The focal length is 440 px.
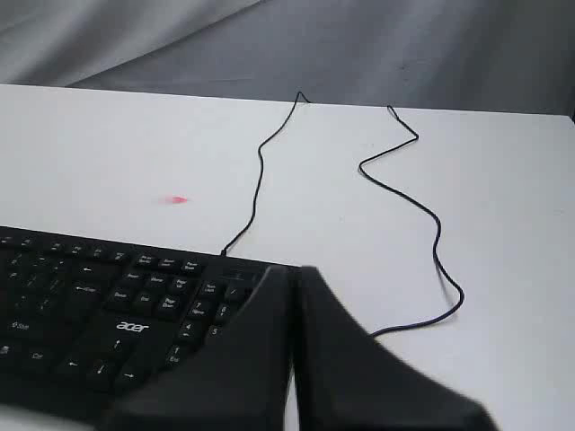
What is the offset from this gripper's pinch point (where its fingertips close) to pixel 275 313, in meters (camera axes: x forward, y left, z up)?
(-0.032, 0.004, 0.010)

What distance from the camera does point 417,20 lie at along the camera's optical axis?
107.3cm

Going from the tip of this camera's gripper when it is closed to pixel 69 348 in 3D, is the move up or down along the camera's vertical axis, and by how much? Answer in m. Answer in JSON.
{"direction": "down", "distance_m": 0.062}

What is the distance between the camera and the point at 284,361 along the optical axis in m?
0.075

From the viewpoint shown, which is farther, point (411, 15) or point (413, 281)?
point (411, 15)

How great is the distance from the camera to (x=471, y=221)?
431 mm

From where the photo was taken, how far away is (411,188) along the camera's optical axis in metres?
0.479

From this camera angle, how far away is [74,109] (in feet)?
2.166

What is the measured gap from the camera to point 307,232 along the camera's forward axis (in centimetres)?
41.8

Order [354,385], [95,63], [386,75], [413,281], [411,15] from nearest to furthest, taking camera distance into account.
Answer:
[354,385]
[413,281]
[411,15]
[386,75]
[95,63]

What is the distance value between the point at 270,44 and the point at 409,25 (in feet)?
1.146

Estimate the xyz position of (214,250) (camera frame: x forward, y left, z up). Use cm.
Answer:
(39.7, 6.5, -4.8)

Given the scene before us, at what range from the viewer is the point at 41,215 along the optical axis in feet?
1.452

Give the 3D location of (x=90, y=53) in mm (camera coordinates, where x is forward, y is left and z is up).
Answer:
(1260, 555, 406)

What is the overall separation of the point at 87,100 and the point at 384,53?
0.739m

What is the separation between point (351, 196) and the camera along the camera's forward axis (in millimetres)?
466

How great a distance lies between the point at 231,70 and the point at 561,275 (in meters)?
1.025

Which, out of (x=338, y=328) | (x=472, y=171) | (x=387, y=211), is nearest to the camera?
(x=338, y=328)

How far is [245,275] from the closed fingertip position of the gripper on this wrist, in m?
0.216

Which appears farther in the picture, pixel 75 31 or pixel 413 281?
pixel 75 31

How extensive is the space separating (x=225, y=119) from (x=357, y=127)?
184mm

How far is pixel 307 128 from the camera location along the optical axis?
60.4 centimetres

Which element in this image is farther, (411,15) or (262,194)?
(411,15)

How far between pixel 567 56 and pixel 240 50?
80.1 centimetres

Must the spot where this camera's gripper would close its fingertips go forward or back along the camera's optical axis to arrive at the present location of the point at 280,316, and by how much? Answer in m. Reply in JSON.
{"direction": "back", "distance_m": 0.032}

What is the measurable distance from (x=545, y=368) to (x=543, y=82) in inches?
39.27

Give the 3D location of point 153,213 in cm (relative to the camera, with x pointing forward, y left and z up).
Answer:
(44.4, 13.4, -1.6)
